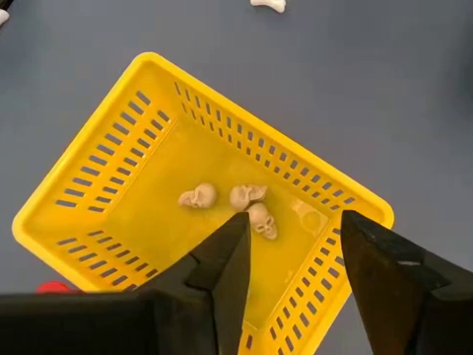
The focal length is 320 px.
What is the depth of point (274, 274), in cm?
20.4
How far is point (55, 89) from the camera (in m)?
0.22
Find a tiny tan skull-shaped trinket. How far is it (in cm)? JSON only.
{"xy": [198, 198], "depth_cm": 19.6}
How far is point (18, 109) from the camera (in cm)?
22.1
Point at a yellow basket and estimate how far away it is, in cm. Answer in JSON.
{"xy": [168, 137], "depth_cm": 21.4}
